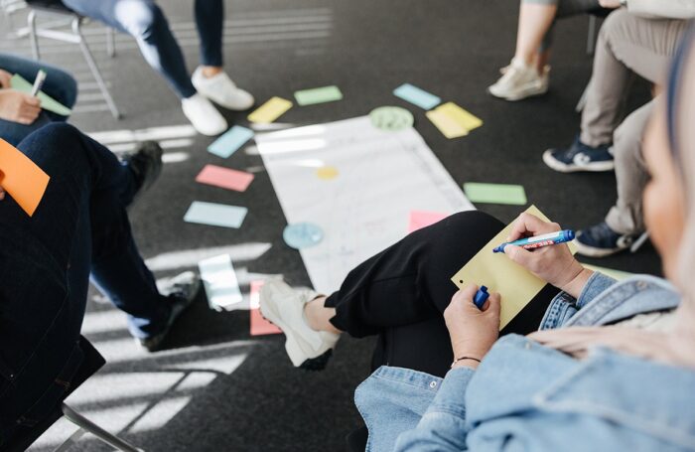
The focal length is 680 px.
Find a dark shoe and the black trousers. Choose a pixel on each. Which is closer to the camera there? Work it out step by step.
Dark shoe: at (179, 304), depth: about 174.4 cm
Black trousers: at (420, 294), depth: about 122.3 cm
Comparison: 122.3 < 174.4
Answer: black trousers
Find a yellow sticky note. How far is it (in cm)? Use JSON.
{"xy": [502, 275], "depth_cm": 118.5}
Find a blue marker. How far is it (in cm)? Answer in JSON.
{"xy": [540, 240], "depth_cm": 115.1}
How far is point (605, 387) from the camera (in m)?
0.764
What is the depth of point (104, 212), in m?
1.403
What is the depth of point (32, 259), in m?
1.032
